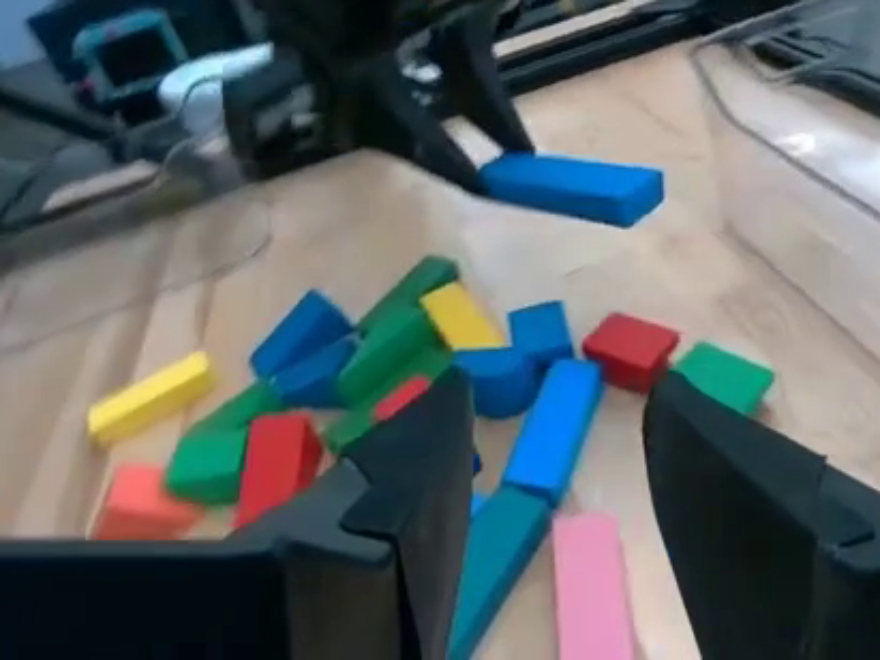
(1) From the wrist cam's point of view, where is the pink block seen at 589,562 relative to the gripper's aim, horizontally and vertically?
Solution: 21 millimeters right, then 131 millimeters down.
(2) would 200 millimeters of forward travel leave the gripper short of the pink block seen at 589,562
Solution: No.
